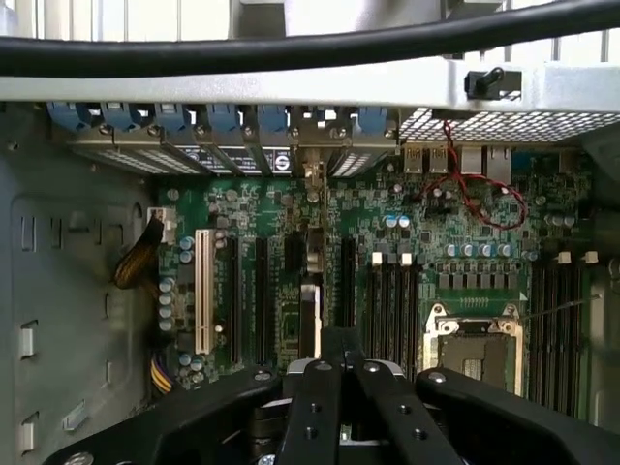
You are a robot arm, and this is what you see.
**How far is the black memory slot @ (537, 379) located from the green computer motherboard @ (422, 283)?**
11.6 centimeters.

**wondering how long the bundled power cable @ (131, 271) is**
4.4 centimeters.

